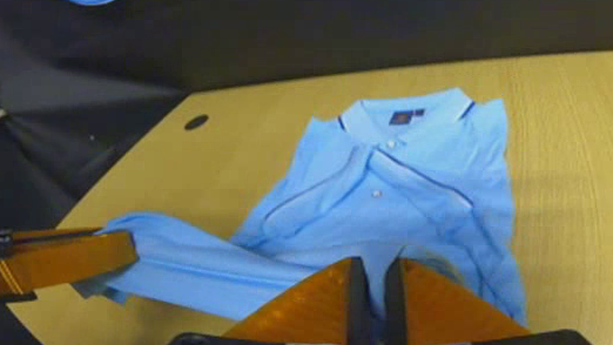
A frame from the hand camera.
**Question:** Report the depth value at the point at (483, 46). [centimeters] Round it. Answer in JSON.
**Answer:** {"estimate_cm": 48}

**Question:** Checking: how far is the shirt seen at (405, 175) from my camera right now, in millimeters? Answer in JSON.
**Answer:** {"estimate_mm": 391}

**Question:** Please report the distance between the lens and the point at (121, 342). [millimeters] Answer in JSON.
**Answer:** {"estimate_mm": 360}

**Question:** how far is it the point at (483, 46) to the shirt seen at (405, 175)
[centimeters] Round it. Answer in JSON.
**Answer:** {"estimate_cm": 28}

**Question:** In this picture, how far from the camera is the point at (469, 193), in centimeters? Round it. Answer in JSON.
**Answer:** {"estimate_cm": 34}

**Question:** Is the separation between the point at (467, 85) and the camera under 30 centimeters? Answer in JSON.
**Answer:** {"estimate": false}

